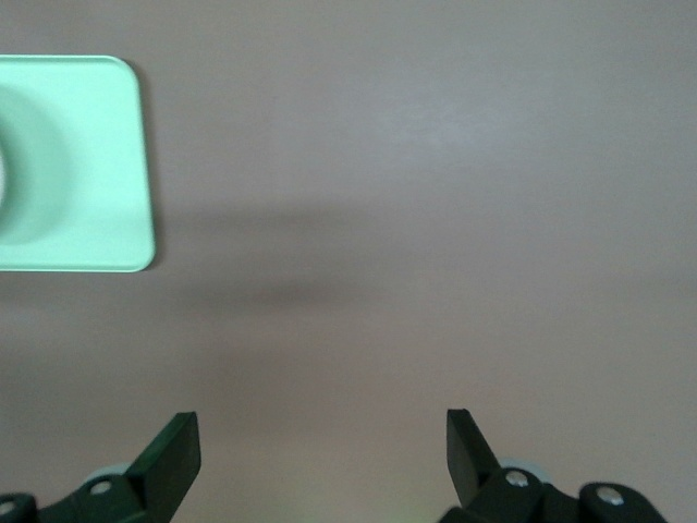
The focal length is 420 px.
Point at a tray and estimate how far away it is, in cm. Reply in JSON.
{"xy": [76, 213], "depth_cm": 54.4}
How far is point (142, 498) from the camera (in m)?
0.110
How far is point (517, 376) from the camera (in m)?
0.579
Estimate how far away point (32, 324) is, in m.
0.587
